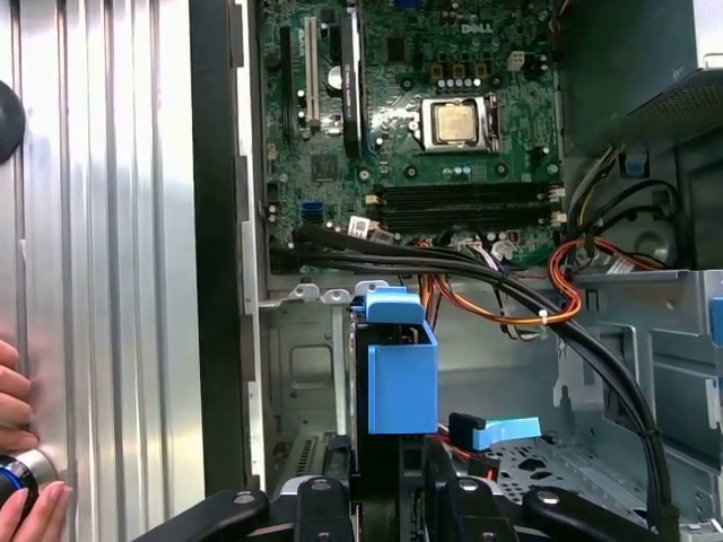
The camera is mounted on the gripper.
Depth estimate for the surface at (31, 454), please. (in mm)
about 364 mm
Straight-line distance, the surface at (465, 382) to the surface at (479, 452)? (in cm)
about 20.5 cm
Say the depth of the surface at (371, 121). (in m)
about 0.367 m
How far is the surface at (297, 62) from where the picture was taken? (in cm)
about 36.5 cm
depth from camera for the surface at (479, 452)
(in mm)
about 178 mm
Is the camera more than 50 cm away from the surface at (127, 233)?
nope
